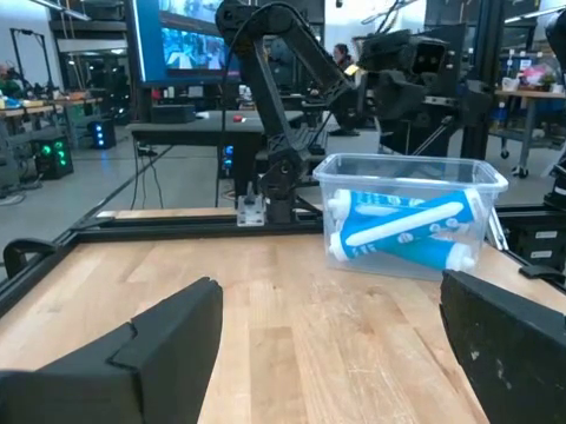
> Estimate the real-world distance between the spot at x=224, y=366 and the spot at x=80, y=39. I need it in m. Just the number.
5.82
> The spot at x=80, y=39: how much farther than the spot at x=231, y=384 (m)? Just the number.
4.66
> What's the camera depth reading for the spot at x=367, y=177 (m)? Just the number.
0.52
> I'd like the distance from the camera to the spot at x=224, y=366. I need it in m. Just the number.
0.38
